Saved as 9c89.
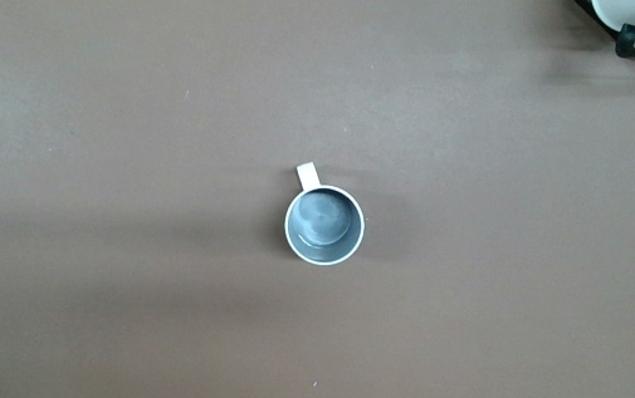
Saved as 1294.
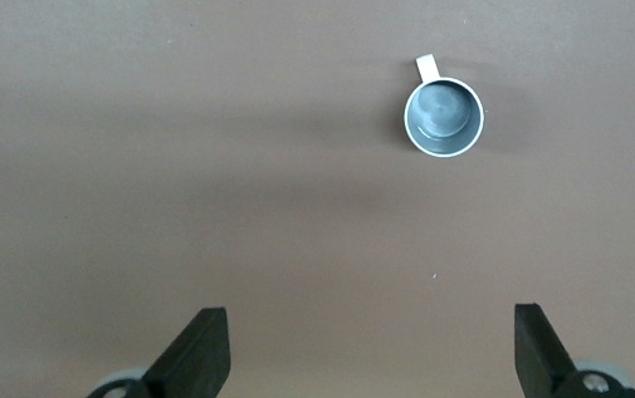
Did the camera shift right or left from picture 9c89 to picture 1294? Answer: left
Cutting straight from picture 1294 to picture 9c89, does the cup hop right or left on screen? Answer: left
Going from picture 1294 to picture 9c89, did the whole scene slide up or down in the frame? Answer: down
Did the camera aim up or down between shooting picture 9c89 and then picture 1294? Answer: down
